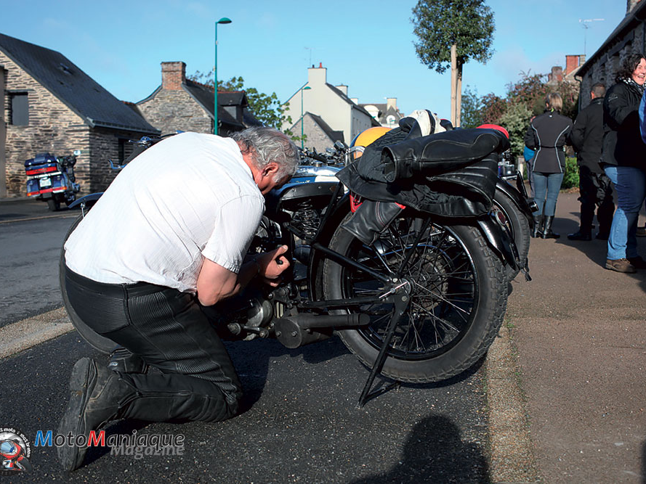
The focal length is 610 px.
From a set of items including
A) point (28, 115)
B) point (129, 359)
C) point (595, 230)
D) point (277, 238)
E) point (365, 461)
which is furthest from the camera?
point (28, 115)

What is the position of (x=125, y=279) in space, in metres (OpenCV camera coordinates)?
(-0.84, 0.16, 2.61)

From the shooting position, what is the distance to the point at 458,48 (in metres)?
24.3

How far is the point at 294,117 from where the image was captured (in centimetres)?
7653

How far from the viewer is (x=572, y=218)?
36.4 ft

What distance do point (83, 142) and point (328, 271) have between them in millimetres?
28291

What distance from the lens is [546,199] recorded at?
8557 millimetres

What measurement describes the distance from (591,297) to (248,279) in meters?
3.06

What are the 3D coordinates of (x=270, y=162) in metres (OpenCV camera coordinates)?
(-0.24, -0.36, 2.79)

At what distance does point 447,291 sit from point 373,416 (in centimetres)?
74

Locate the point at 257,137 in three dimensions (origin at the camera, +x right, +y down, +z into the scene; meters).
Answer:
(-0.30, -0.48, 2.80)

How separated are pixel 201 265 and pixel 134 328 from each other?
0.39 meters

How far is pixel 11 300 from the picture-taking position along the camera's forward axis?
5.37 metres

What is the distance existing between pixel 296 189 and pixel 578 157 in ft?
20.5

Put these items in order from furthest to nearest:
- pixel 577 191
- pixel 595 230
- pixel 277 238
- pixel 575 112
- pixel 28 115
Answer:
1. pixel 575 112
2. pixel 28 115
3. pixel 577 191
4. pixel 595 230
5. pixel 277 238

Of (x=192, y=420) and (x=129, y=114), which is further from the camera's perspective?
(x=129, y=114)

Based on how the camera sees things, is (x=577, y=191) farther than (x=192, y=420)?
Yes

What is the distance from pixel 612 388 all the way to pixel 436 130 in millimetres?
1755

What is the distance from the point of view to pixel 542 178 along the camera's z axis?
8597mm

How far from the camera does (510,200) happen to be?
4.72 m

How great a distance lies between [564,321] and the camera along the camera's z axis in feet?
13.5

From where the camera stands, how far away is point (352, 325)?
2.95 meters

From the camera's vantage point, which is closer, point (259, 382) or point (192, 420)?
point (192, 420)
